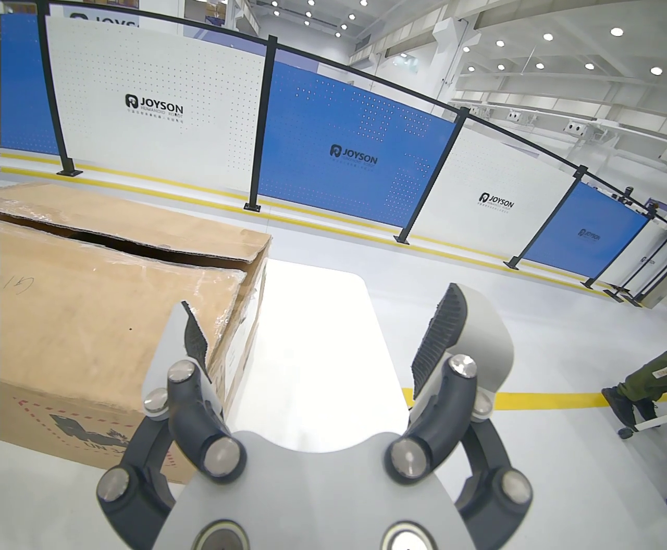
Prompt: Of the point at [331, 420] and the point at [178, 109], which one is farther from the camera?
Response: The point at [178, 109].

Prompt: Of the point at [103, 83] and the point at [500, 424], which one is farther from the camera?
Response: The point at [103, 83].

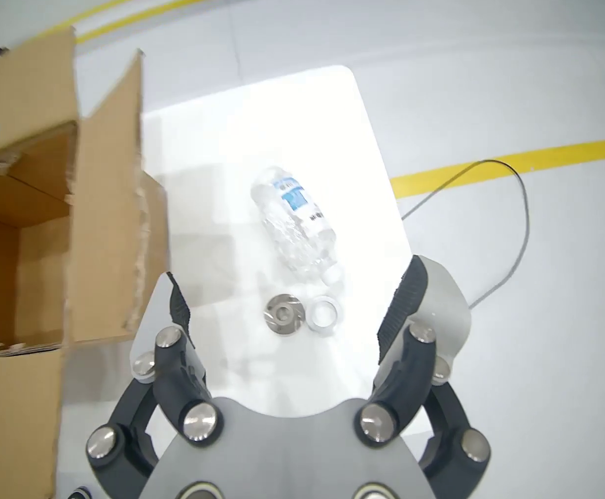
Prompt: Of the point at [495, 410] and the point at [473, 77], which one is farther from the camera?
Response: The point at [473, 77].

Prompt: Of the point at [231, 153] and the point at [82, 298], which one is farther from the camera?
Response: The point at [231, 153].

